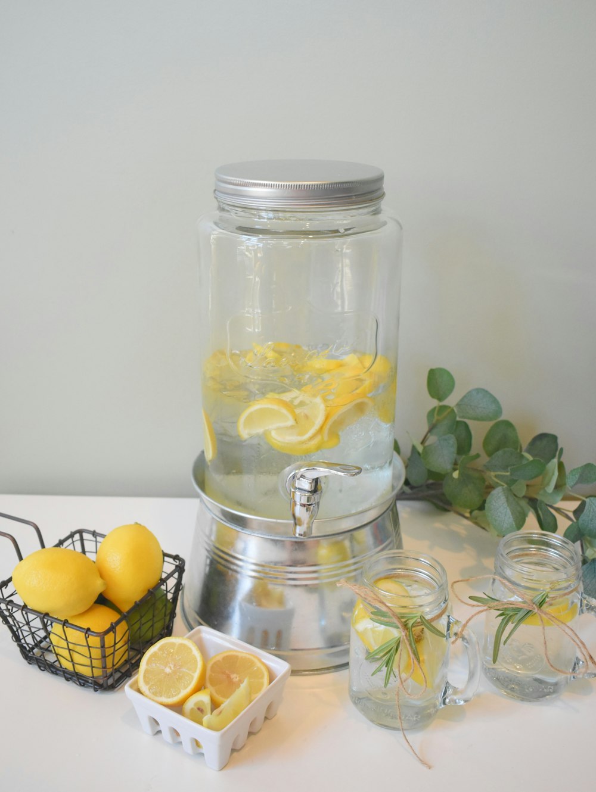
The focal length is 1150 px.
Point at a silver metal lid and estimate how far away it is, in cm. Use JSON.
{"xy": [298, 183], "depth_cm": 91.6}
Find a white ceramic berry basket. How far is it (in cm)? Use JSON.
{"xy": [199, 732], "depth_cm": 89.0}
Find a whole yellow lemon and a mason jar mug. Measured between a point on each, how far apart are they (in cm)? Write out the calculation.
Whole yellow lemon: pixel (58, 581), depth ≈ 95.8 cm
Mason jar mug: pixel (387, 653), depth ≈ 91.4 cm
Difference across the image ≈ 27.7 cm
Depth difference = 95.8 - 91.4 = 4.4 cm
Distance = √(difference across the image² + depth difference²) = √(27.7² + 4.4²) = 28.0 cm
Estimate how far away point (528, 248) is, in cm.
118.1
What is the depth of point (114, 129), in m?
1.125
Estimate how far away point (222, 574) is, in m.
1.030
